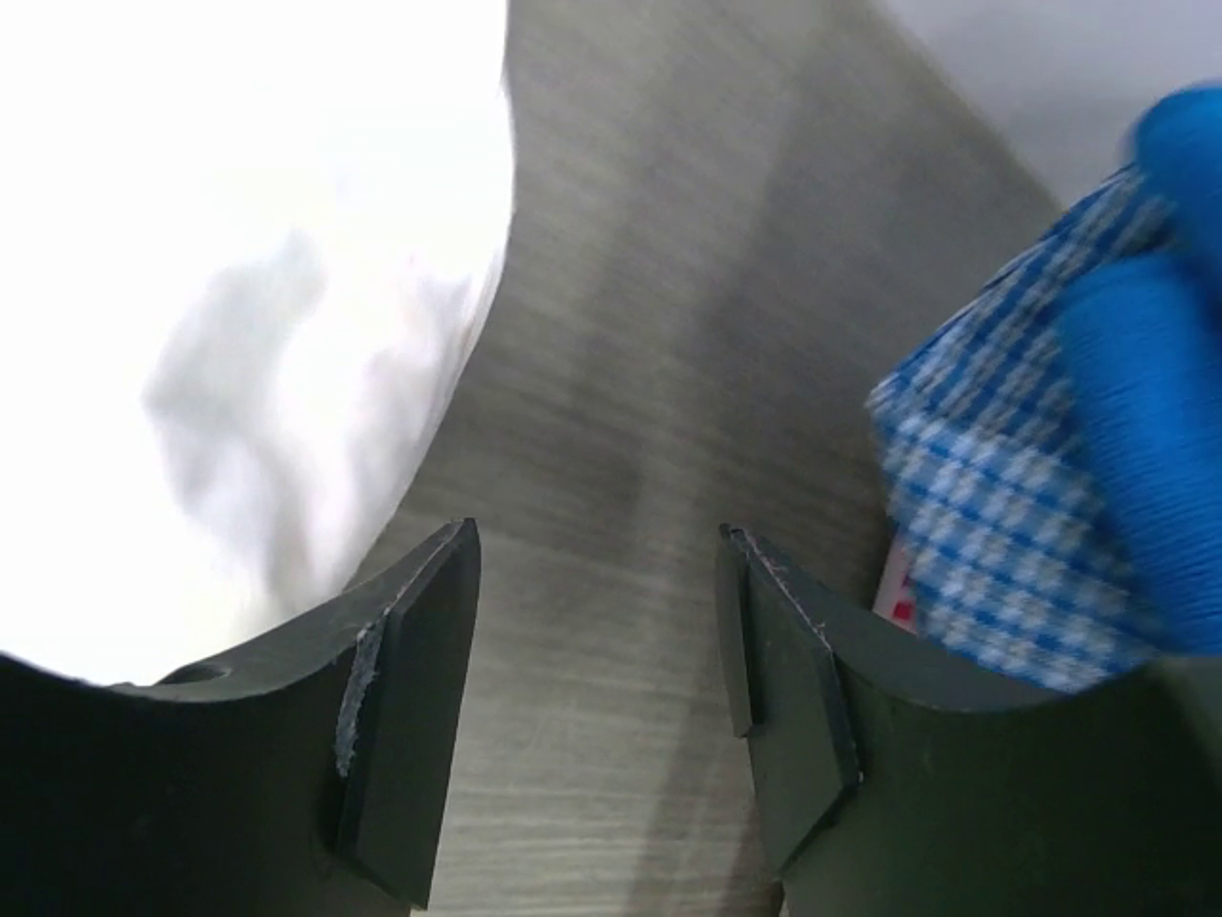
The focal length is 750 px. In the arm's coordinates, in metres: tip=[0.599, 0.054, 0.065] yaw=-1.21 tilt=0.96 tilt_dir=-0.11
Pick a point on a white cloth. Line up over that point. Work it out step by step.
White cloth: at (256, 191)
Going straight down, the gripper lands at: (502, 520)
Error right in the image ≈ -0.056 m
Error up in the image ≈ 0.070 m
Image right, in the arm's axes = (cos(yaw), sin(yaw)) = (cos(-1.21), sin(-1.21)) = (0.353, -0.936)
Image up, in the arm's axes = (-sin(yaw), cos(yaw)) = (0.936, 0.353)
Move = error right * image right + error up * image up = -0.056 * (0.353, -0.936) + 0.070 * (0.936, 0.353) = (0.046, 0.077) m
Target = tip + move = (0.599, 0.054) + (0.046, 0.077) = (0.645, 0.131) m
Length of the move = sqrt(0.046^2 + 0.077^2) = 0.090 m
Lined up before the move (within 0.02 m)? 0.090 >= 0.02, so no
